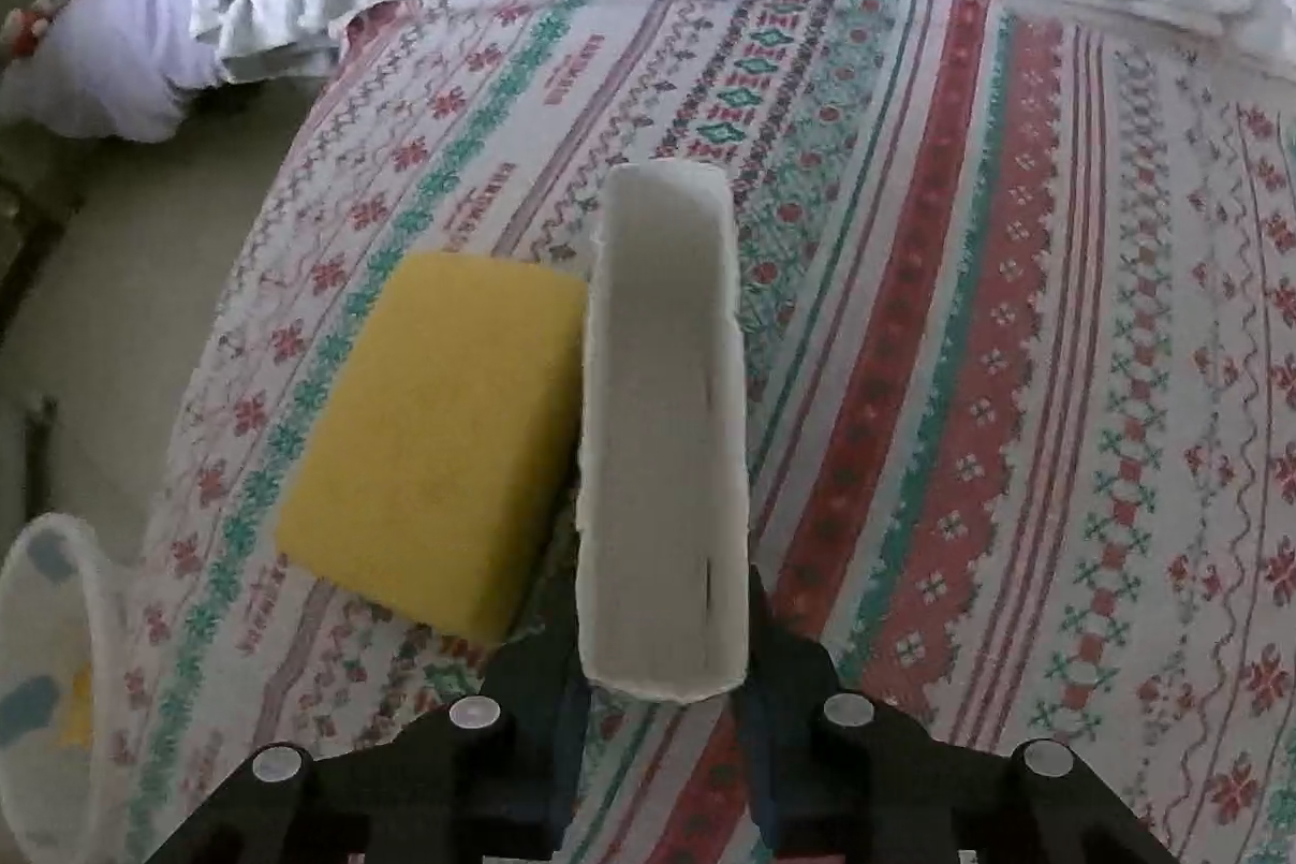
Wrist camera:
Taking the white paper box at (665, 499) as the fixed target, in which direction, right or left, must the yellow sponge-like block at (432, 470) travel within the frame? right
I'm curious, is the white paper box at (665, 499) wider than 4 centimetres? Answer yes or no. no
